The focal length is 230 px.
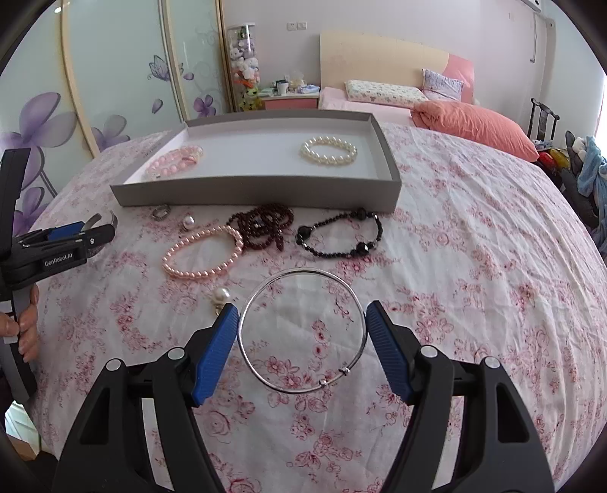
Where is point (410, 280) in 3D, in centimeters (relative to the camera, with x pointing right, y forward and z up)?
(7.6, 15.3, -2.4)

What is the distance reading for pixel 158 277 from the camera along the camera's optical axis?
163 mm

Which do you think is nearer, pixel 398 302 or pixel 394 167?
pixel 398 302

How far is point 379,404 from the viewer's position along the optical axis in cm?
10.1

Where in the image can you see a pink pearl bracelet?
(203, 254)

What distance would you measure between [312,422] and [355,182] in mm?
168

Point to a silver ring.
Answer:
(161, 212)

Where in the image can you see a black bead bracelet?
(341, 235)

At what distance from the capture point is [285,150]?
284 mm

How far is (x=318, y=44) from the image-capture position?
4.876 ft

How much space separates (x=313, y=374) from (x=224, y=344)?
0.055 metres

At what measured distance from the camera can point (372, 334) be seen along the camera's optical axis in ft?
0.340

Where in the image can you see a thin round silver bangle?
(304, 387)

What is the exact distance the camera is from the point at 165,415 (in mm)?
44

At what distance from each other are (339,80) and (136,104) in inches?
64.09

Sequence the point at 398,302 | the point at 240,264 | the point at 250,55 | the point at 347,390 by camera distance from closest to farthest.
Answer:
the point at 347,390 → the point at 398,302 → the point at 240,264 → the point at 250,55

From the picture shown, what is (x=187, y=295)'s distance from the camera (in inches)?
5.98

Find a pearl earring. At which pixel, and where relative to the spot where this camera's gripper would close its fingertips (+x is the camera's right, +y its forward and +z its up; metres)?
(188, 222), offset (-0.104, 0.063, 0.058)

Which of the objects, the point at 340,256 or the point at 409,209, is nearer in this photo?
the point at 340,256

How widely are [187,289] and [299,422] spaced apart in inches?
4.61

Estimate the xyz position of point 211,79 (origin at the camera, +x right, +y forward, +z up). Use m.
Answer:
(-0.771, 1.487, 1.403)

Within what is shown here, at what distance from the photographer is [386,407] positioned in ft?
0.326
